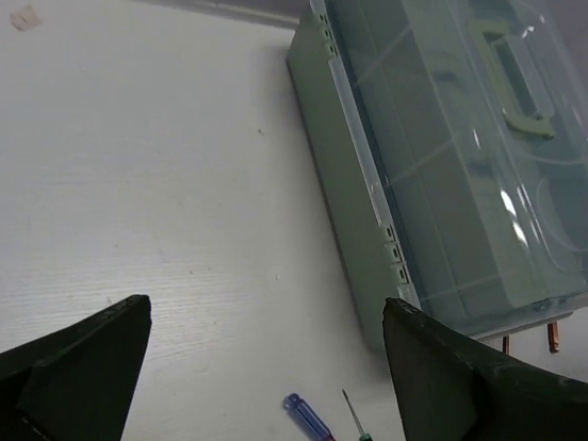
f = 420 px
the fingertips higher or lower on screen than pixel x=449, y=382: Higher.
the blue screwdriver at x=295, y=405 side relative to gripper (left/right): Right.
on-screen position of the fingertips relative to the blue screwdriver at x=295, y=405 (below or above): Above.
